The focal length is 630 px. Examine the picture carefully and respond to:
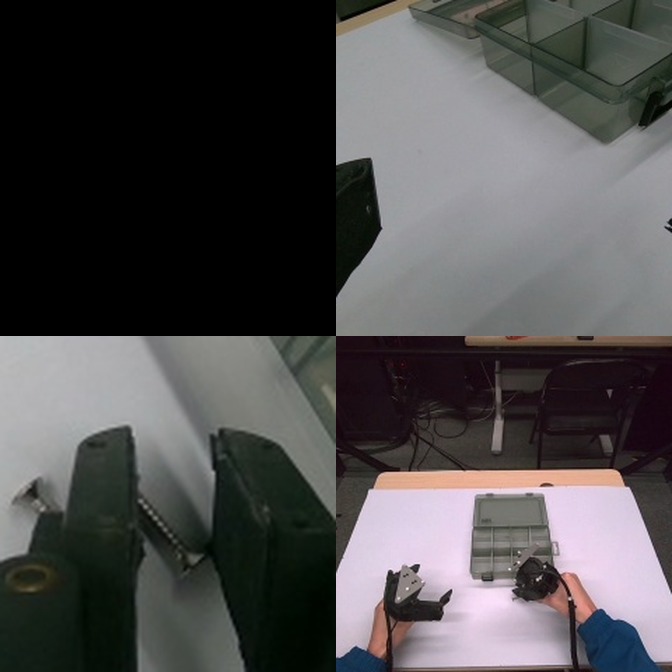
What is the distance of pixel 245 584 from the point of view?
0.080 m

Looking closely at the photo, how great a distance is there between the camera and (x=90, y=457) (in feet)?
0.284

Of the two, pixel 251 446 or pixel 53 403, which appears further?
pixel 53 403

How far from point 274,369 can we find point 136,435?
0.096ft

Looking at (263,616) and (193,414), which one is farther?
(193,414)

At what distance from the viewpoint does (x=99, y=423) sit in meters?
0.117

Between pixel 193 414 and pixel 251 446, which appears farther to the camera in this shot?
pixel 193 414

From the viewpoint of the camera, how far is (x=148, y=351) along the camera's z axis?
0.388ft

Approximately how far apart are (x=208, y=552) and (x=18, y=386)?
0.047 meters

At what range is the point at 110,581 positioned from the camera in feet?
0.236

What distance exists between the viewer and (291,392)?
0.390 feet

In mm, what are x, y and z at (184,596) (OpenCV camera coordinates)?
(3, 16, 113)

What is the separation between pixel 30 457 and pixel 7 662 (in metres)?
0.064

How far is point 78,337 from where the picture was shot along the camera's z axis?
0.386 ft

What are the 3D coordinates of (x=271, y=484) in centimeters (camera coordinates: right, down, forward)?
(1.3, -0.3, 8.0)

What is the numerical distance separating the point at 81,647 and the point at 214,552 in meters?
0.048

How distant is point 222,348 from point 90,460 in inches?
1.81

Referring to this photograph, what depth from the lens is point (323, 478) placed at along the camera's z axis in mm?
118

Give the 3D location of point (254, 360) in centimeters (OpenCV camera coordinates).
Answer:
(1.6, -2.8, 11.9)

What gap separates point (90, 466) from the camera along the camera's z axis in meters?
0.085
